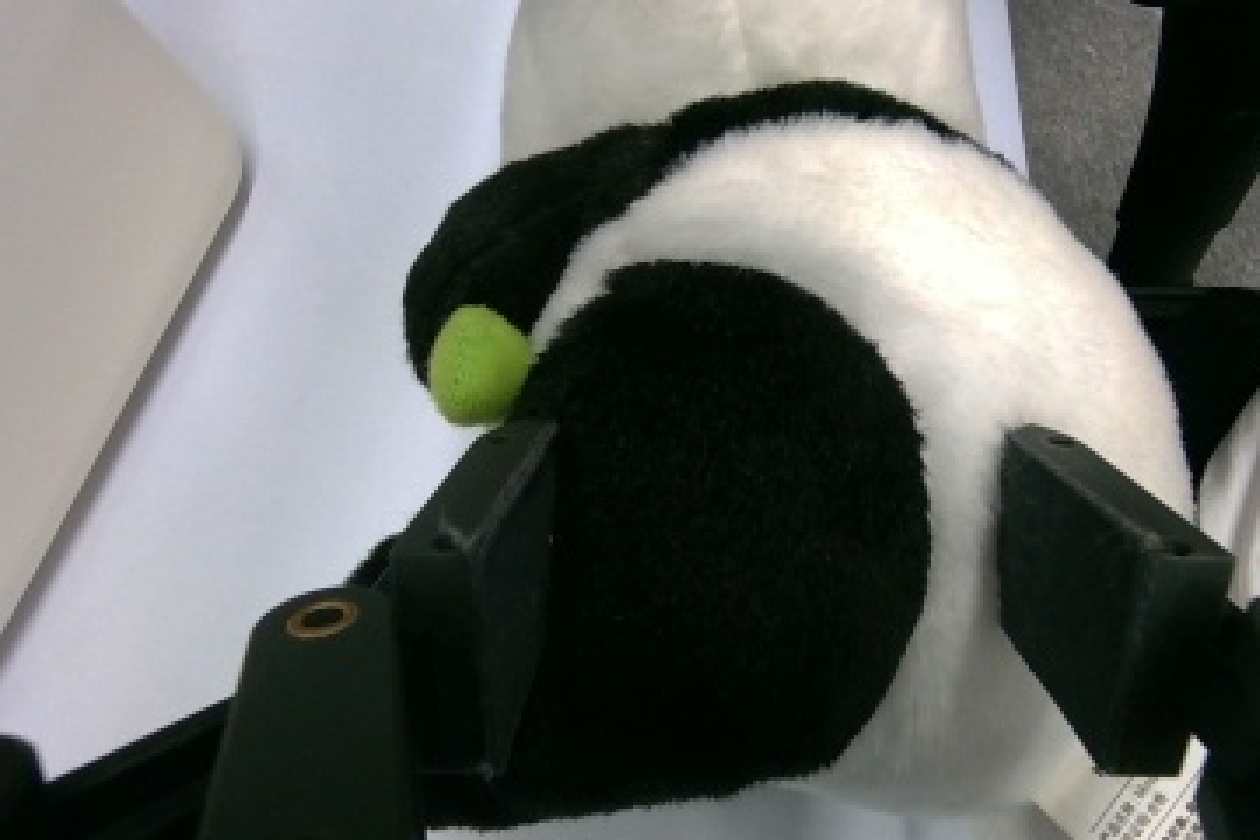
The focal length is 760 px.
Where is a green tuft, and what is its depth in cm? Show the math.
Position in the image: (481, 365)
Endpoints: (434, 347), (519, 389)
Apparent span = √((519 − 434)² + (389 − 347)²) = 95 px
Real span ≈ 1.5 cm
Depth = focal length × real span ÷ apparent span = 760 × 1.5 ÷ 95 = 12.0 cm
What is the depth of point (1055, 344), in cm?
11.3
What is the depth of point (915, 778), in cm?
13.0
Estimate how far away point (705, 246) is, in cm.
12.6
